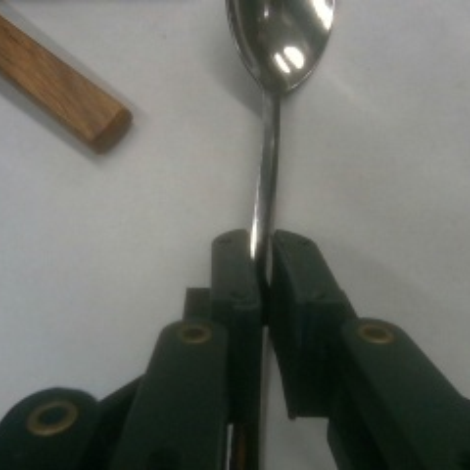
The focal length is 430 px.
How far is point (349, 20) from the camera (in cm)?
13.3
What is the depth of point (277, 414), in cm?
10.5
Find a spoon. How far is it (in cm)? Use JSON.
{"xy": [281, 28], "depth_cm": 10.9}
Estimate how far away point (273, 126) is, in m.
0.124
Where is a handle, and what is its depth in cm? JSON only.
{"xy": [81, 104], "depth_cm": 12.3}
